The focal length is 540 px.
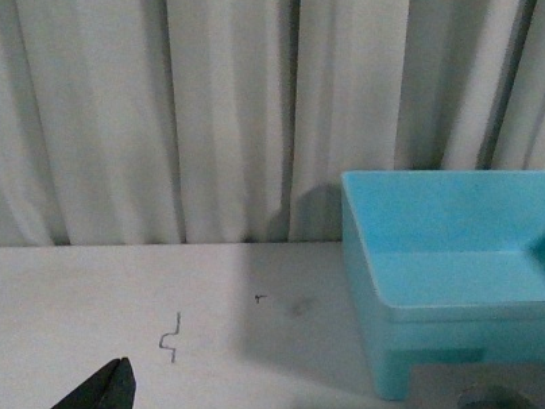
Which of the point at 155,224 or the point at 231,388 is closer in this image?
the point at 231,388

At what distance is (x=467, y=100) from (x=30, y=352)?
48.7 centimetres

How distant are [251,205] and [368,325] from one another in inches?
9.52

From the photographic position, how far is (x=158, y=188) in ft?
1.983

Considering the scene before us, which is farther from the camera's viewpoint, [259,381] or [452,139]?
[452,139]

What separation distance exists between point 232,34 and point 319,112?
0.111 metres

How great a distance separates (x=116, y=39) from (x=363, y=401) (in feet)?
1.272

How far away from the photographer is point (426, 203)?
1.926 feet

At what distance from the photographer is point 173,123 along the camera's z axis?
22.32 inches

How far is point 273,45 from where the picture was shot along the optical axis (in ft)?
1.714

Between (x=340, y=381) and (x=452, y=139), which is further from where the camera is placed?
(x=452, y=139)

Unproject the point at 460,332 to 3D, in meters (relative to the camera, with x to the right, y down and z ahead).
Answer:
(0.134, 0.091, 0.371)

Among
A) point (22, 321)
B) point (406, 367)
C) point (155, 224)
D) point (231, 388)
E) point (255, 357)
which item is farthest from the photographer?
point (155, 224)

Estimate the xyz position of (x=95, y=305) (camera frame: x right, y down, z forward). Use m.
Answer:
(-0.177, 0.101, 0.537)

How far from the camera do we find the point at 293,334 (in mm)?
494

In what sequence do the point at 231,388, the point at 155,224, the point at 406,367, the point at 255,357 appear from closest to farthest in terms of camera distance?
1. the point at 406,367
2. the point at 231,388
3. the point at 255,357
4. the point at 155,224

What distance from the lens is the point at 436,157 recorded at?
0.600 m

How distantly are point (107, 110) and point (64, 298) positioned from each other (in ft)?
0.638

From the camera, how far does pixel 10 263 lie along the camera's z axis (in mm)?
606

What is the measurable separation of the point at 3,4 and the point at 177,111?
17.5 cm

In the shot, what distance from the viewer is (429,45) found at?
53.8 centimetres

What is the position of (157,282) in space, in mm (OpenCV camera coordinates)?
(-122, 83, 571)

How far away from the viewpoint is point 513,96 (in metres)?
0.562
